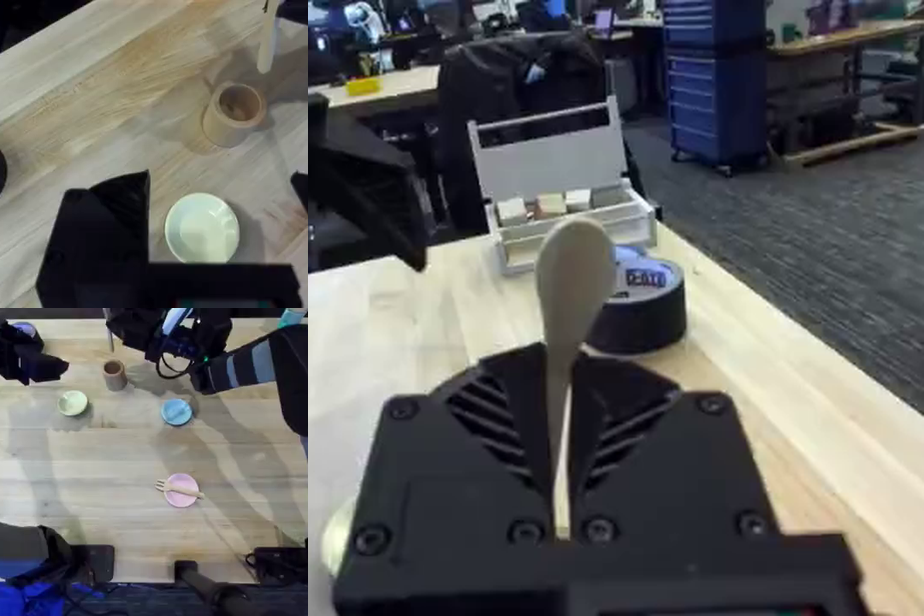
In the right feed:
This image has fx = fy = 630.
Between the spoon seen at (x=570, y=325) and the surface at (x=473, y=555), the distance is 83 millimetres.
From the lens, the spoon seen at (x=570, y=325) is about 175 millimetres away.
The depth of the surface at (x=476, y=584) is 94 millimetres.
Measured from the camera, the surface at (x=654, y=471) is 125 millimetres away.
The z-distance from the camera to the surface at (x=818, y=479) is 375 millimetres.
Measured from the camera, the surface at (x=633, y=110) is 5397 millimetres away.
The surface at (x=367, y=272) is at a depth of 747 millimetres.
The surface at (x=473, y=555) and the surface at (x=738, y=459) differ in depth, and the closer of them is the surface at (x=473, y=555).
